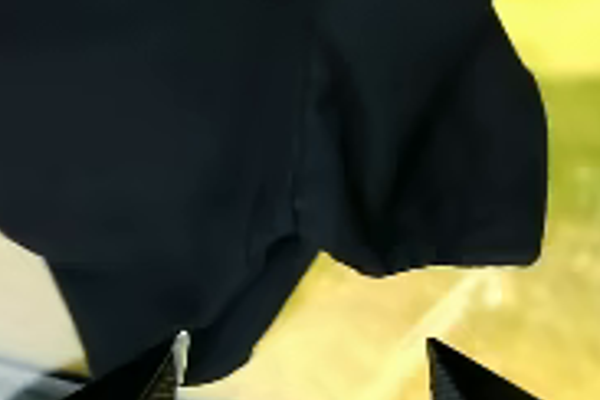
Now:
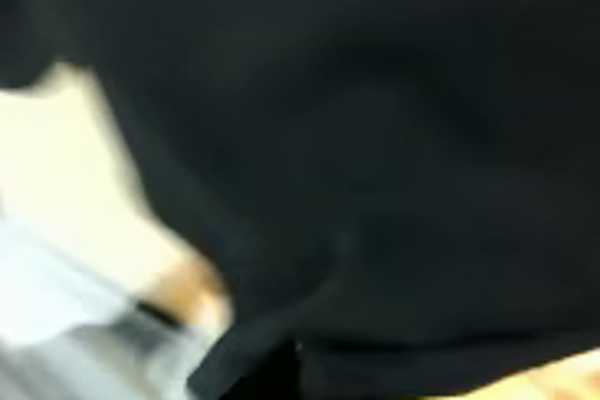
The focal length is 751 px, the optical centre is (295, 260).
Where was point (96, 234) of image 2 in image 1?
[19, 326]
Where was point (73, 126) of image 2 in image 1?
out of view
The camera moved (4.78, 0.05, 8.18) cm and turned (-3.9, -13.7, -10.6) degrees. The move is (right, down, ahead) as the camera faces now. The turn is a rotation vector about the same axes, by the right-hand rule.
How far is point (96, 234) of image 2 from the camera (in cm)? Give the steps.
Same point in image 1: (19, 326)
Lens distortion: small
Without the rotation = (19, 326) rotated by (3.9, 13.7, 10.6) degrees = (207, 240)
Disparity in x = 207 − 96 = 111 px
Pixels from centre = 207 − 295 = -88 px
Depth = (focal length × move right − pixels from centre × move ahead) ÷ disparity = (751 × 4.78 − (-88) × 8.18) ÷ 111 = (3589.78 − (-719.84)) ÷ 111 = 4309.62 ÷ 111 = 38.8 cm
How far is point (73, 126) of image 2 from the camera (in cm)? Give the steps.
Same point in image 1: out of view, so can't triangulate
Estimated depth ≈ 36.7 cm
